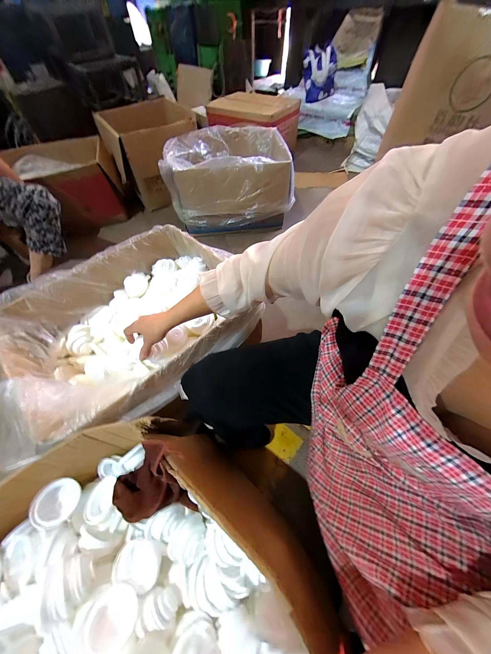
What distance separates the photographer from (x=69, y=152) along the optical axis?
130.5 cm

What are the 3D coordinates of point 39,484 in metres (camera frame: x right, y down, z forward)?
(-0.388, 0.296, 0.419)

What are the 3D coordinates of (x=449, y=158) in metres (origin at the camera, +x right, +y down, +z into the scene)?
(0.148, -0.123, 0.162)

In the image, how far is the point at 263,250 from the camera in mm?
363

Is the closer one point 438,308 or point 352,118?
point 438,308

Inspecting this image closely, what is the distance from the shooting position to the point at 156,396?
514 millimetres

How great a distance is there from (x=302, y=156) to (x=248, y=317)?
1.978 m

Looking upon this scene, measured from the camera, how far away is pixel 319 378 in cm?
41.7

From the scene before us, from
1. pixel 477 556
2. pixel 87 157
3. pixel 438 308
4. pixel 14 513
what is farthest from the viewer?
pixel 87 157

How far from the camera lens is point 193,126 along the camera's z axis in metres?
1.176

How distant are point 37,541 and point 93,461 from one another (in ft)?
0.422

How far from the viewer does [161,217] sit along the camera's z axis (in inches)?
59.89

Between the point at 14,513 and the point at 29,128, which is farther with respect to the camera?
the point at 29,128

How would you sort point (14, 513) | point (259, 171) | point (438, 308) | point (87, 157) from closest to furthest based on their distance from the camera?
point (438, 308) < point (14, 513) < point (259, 171) < point (87, 157)

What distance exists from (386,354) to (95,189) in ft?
5.108

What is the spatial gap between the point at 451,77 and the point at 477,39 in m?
0.075

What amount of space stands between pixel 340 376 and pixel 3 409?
27.85 inches

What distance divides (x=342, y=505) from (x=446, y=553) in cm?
13.2

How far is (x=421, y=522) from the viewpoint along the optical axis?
0.316m

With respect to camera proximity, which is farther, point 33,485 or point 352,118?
point 352,118

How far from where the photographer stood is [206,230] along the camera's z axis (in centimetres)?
123.9

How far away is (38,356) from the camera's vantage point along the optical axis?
0.585 m

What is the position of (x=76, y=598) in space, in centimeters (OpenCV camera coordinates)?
(-26.7, 43.0, 35.3)
